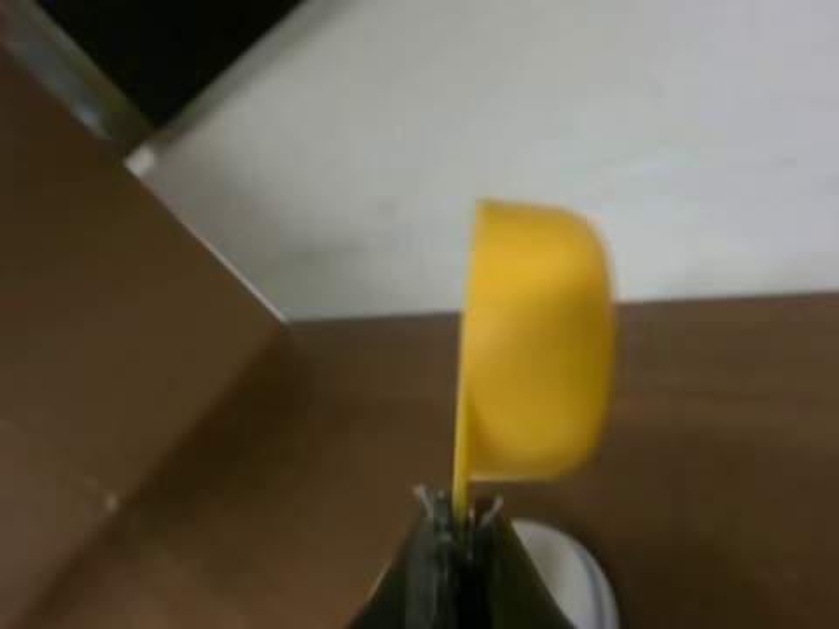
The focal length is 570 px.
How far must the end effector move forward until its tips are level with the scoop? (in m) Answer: 0.016
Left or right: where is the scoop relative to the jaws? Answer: right
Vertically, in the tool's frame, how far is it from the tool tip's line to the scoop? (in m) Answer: up by 0.030
